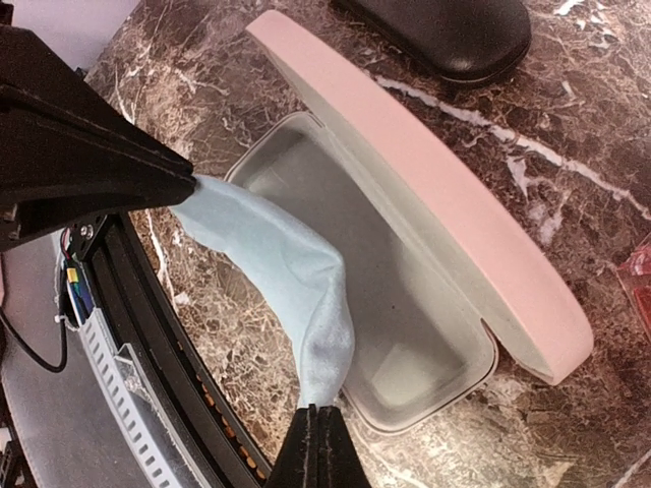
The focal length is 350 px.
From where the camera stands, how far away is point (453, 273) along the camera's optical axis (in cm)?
12.8

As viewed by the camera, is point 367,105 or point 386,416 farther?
point 386,416

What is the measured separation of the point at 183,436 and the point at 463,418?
0.18 m

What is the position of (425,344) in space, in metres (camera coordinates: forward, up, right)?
(0.150, -0.045, 0.050)

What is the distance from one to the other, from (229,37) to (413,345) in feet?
0.83

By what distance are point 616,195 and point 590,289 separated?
4.5cm

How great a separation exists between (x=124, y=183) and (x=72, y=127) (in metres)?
0.02

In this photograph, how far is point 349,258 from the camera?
171 mm

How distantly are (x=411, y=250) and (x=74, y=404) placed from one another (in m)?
0.35

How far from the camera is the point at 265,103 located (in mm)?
208

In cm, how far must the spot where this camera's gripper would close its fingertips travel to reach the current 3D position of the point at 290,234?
6.3

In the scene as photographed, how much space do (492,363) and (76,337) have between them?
34.3 centimetres

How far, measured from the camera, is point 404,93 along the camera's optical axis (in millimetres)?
169

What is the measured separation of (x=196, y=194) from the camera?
119mm

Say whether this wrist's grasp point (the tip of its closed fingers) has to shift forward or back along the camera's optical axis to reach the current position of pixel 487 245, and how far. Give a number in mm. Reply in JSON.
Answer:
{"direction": "back", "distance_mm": 24}

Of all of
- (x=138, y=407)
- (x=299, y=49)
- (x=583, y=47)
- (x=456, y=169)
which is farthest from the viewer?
(x=138, y=407)

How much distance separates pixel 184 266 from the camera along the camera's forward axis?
22.1 centimetres

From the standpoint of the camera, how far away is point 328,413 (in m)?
0.09

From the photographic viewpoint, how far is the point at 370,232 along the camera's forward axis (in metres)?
0.17

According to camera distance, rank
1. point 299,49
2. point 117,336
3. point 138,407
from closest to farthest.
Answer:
point 299,49, point 138,407, point 117,336

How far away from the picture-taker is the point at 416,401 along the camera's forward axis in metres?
0.14

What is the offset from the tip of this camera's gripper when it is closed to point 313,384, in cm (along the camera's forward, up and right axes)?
(0.8, 0.9, -0.1)

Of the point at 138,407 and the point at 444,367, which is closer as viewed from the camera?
the point at 444,367

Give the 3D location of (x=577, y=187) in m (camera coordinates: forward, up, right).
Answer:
(0.127, 0.026, 0.119)

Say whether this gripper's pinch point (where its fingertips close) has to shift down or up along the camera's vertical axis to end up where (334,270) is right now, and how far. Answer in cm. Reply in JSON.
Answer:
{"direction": "up", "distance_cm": 4.3}

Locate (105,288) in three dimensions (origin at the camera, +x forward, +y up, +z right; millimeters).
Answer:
(263, -38, -183)

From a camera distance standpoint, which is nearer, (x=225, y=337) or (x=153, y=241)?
(x=225, y=337)
